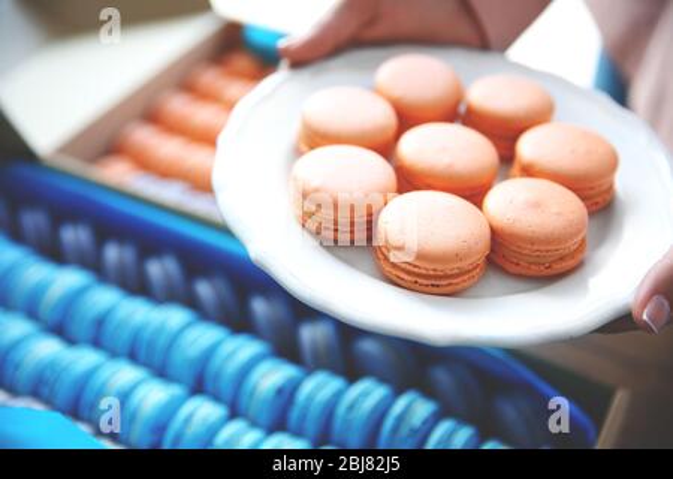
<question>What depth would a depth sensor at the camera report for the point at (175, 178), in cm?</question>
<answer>77.1 cm</answer>
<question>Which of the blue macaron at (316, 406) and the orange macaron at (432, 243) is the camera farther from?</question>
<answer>The blue macaron</answer>
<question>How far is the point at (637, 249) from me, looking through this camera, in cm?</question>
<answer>51.3 cm</answer>
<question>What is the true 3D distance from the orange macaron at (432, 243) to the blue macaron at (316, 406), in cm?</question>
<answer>13.4 cm</answer>
